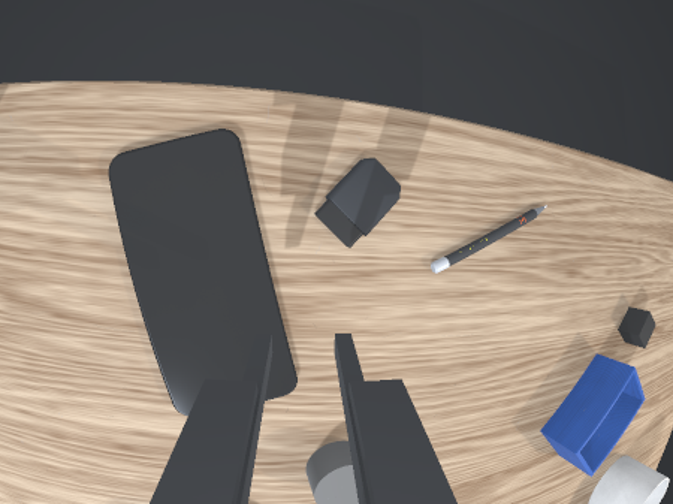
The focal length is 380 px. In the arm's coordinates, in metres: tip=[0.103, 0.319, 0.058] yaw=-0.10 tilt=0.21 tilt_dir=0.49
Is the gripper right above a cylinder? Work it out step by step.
Cylinder: pixel (332, 474)
Where the gripper would land: (286, 311)
Gap right in the picture ~ 0.023 m
Gap up in the picture ~ -0.101 m
Picture right, in the arm's axes = (cos(yaw), sin(yaw)) = (cos(-0.10), sin(-0.10)) = (0.995, -0.100)
Picture up, in the arm's axes = (-sin(yaw), cos(yaw)) = (0.100, 0.995)
Move = gap right * picture right + gap up * picture up = 0.023 * (0.995, -0.100) + (-0.101) * (0.100, 0.995) = (0.013, -0.103) m
Goal = tip + move = (0.103, 0.319) + (0.013, -0.103) = (0.116, 0.216) m
Length of the move = sqrt(0.013**2 + (-0.103)**2) = 0.104 m
Lined up (within 0.02 m)? 0.104 >= 0.02, so no
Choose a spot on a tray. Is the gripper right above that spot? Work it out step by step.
Tray: pixel (591, 410)
Where the gripper would land: (286, 311)
Gap right in the picture ~ 0.257 m
Gap up in the picture ~ -0.112 m
Picture right, in the arm's axes = (cos(yaw), sin(yaw)) = (cos(-0.10), sin(-0.10)) = (0.995, -0.100)
Picture up, in the arm's axes = (-sin(yaw), cos(yaw)) = (0.100, 0.995)
Move = gap right * picture right + gap up * picture up = 0.257 * (0.995, -0.100) + (-0.112) * (0.100, 0.995) = (0.245, -0.137) m
Goal = tip + move = (0.103, 0.319) + (0.245, -0.137) = (0.348, 0.182) m
Length of the move = sqrt(0.245**2 + (-0.137)**2) = 0.281 m
Lined up (within 0.02 m)? 0.281 >= 0.02, so no
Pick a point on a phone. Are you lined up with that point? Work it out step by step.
Phone: pixel (198, 262)
Where the gripper would land: (286, 311)
Gap right in the picture ~ -0.049 m
Gap up in the picture ~ 0.030 m
Picture right, in the arm's axes = (cos(yaw), sin(yaw)) = (cos(-0.10), sin(-0.10)) = (0.995, -0.100)
Picture up, in the arm's axes = (-sin(yaw), cos(yaw)) = (0.100, 0.995)
Move = gap right * picture right + gap up * picture up = -0.049 * (0.995, -0.100) + 0.030 * (0.100, 0.995) = (-0.046, 0.035) m
Goal = tip + move = (0.103, 0.319) + (-0.046, 0.035) = (0.057, 0.354) m
Length of the move = sqrt((-0.046)**2 + 0.035**2) = 0.058 m
Lined up (within 0.02 m)? 0.058 >= 0.02, so no
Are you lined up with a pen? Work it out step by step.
Pen: pixel (485, 241)
Where the gripper would land: (286, 311)
Gap right in the picture ~ 0.132 m
Gap up in the picture ~ 0.039 m
Picture right, in the arm's axes = (cos(yaw), sin(yaw)) = (cos(-0.10), sin(-0.10)) = (0.995, -0.100)
Picture up, in the arm's axes = (-sin(yaw), cos(yaw)) = (0.100, 0.995)
Move = gap right * picture right + gap up * picture up = 0.132 * (0.995, -0.100) + 0.039 * (0.100, 0.995) = (0.135, 0.026) m
Goal = tip + move = (0.103, 0.319) + (0.135, 0.026) = (0.238, 0.345) m
Length of the move = sqrt(0.135**2 + 0.026**2) = 0.137 m
Lined up (within 0.02 m)? 0.137 >= 0.02, so no
